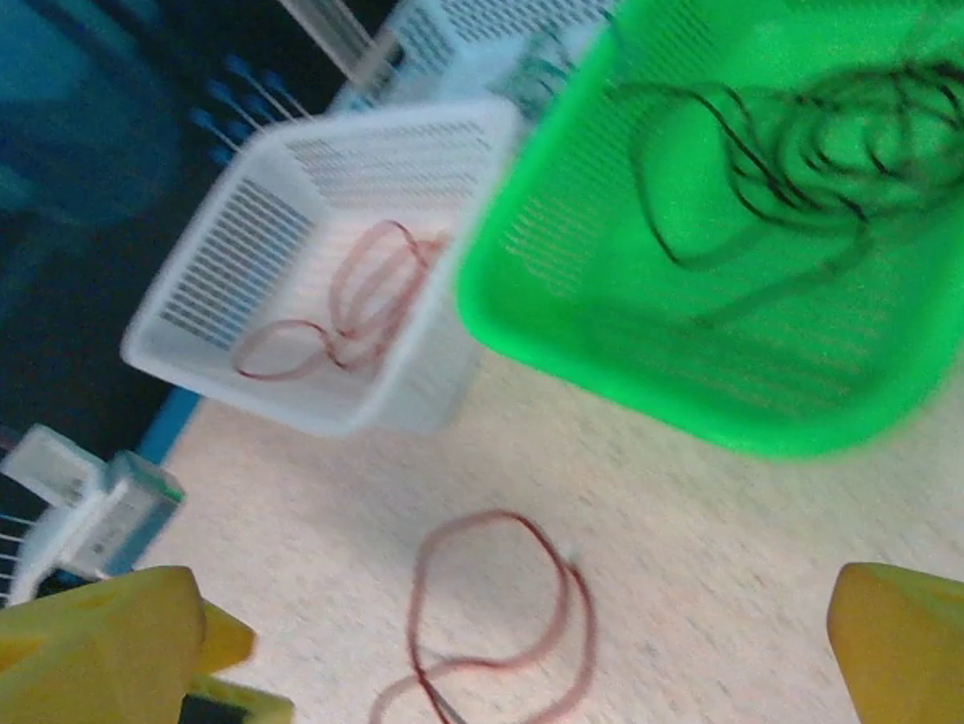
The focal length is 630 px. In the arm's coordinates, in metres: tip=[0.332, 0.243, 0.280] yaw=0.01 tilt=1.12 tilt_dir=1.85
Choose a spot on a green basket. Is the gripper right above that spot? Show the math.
Green basket: at (572, 291)
Where the gripper would land: (795, 723)
Error right in the picture: about -0.078 m
Error up in the picture: about 0.266 m
Picture right, in the arm's axes = (cos(yaw), sin(yaw)) = (cos(0.01), sin(0.01)) = (1.000, 0.010)
Picture up, in the arm's axes = (-sin(yaw), cos(yaw)) = (-0.010, 1.000)
Move = error right * picture right + error up * picture up = -0.078 * (1.000, 0.010) + 0.266 * (-0.010, 1.000) = (-0.081, 0.265) m
New position = tip + move = (0.332, 0.243) + (-0.081, 0.265) = (0.251, 0.508) m
Distance to move = sqrt((-0.081)^2 + 0.265^2) = 0.277 m
Lined up (within 0.02 m)? 0.277 >= 0.02, so no
